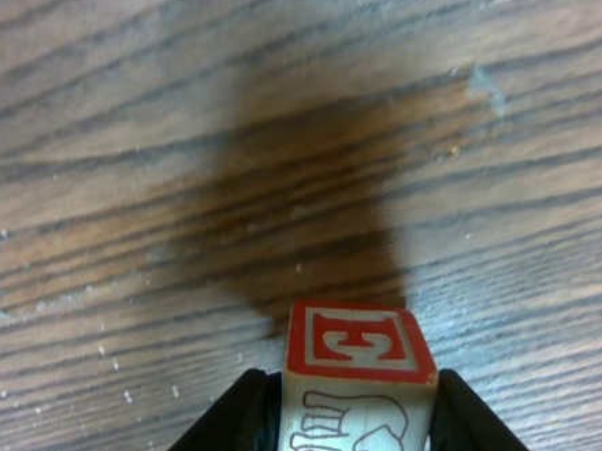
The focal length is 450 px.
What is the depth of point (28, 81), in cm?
9.1
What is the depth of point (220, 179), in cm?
10.0
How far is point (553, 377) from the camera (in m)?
0.121
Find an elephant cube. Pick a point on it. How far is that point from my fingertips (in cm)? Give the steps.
Where the fingertips would meet: at (334, 394), depth ≈ 9.5 cm
Elephant cube: at (360, 379), depth ≈ 8.5 cm
Forward = object depth - fingertip depth = 8.5 - 9.5 = -1.0 cm
Right of the fingertips ≈ 0.5 cm
Down from the fingertips ≈ -0.7 cm
Distance = sqrt(forward^2 + right^2 + down^2) = sqrt((-1.0)^2 + 0.5^2 + (-0.7)^2) = 1.3 cm
